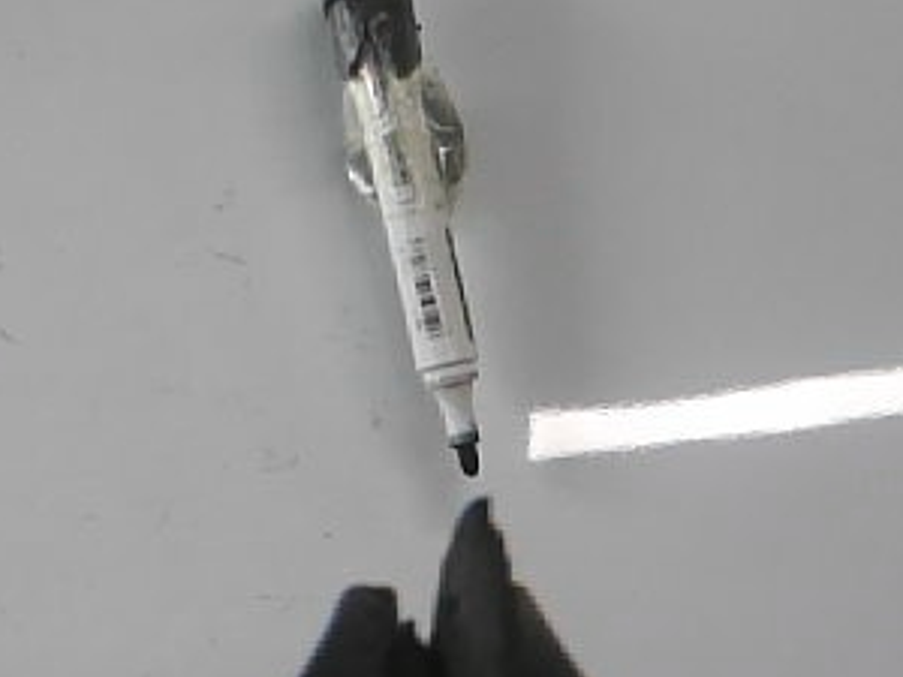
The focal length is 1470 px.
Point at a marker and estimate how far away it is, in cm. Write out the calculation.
Location: (404, 182)
Edge pixels: (366, 197), (461, 181)
Apparent span = √((461 - 366)² + (197 - 181)²) = 96 px
Physical span ≈ 2.3 cm
Distance = focal length × physical span / apparent span = 1470 × 2.3 / 96 = 35.2 cm
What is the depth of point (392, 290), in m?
0.363
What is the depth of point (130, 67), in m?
0.370
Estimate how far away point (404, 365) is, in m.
0.360
